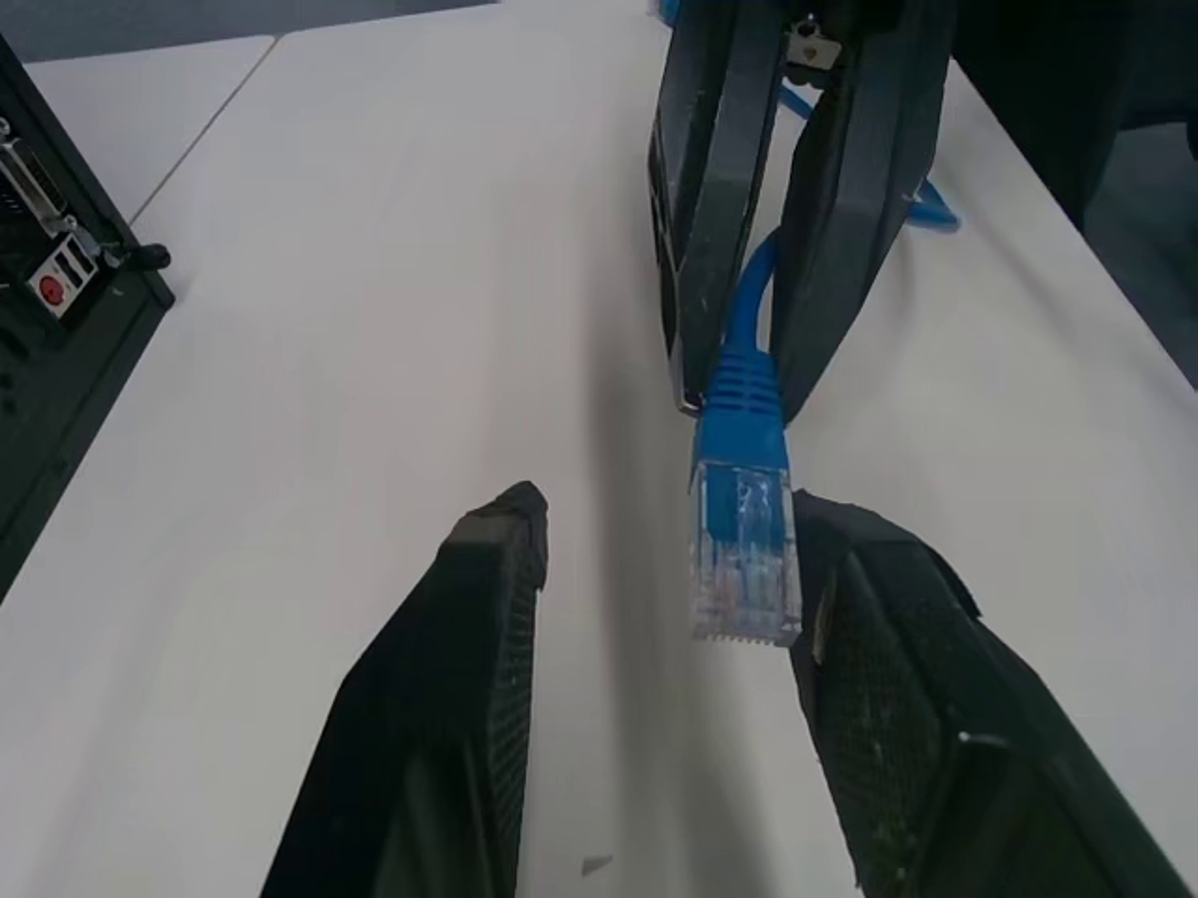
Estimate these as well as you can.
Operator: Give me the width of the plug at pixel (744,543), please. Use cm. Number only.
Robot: 1.1
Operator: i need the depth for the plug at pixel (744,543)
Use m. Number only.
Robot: 0.077
